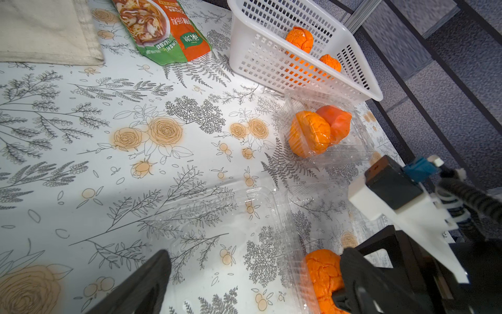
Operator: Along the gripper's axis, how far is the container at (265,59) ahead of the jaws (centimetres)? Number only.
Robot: 27.9
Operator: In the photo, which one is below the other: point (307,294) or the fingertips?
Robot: point (307,294)
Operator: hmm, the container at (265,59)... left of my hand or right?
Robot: right
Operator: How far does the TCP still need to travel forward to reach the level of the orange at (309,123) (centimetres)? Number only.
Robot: 21.7
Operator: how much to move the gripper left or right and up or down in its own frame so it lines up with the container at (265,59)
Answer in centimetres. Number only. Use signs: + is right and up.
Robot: (2.1, 9.0)
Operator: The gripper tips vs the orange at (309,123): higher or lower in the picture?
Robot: lower
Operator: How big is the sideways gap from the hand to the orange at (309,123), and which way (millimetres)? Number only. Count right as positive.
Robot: 91
